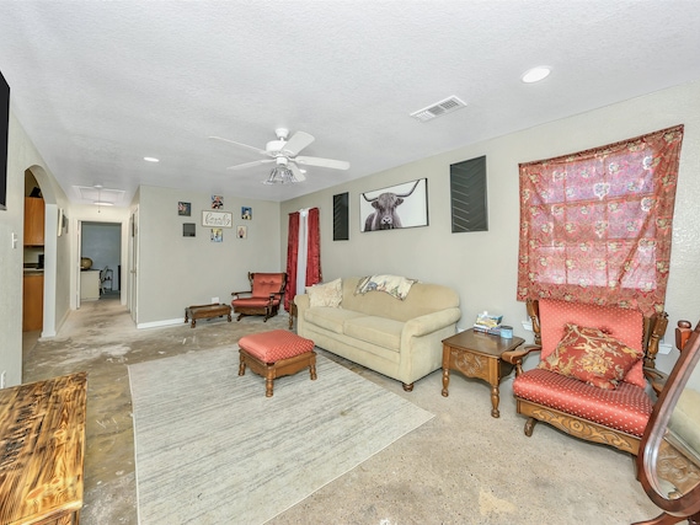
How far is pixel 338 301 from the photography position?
14.2ft

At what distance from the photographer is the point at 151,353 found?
3.76 meters

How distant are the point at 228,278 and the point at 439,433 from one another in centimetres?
501

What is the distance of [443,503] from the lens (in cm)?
150

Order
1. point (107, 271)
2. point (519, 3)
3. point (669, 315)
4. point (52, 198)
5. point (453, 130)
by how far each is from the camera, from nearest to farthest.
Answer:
point (519, 3) < point (669, 315) < point (453, 130) < point (52, 198) < point (107, 271)

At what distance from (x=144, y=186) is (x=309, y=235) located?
288 cm

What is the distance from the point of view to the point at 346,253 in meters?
4.90

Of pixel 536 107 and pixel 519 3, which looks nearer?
pixel 519 3

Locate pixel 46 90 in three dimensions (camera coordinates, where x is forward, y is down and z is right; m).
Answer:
(2.11, -1.24, -2.19)

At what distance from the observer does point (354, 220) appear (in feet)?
15.4

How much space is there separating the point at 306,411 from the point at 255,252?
14.7 ft

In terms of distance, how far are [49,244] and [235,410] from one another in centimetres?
438

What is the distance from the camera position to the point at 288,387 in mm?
2782

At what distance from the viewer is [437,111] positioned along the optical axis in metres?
2.44

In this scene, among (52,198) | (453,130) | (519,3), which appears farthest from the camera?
(52,198)

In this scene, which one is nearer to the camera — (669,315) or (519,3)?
(519,3)

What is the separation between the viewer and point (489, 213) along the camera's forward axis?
10.1 ft

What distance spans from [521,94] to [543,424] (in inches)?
98.9

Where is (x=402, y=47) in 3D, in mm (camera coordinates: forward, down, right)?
(1677, -1248, 308)

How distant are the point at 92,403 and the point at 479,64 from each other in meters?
3.94

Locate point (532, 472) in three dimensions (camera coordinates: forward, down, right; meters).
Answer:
(1.71, 1.25, 1.08)

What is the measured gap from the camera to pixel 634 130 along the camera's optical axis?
2.23 m

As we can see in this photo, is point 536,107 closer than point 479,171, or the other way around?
point 536,107
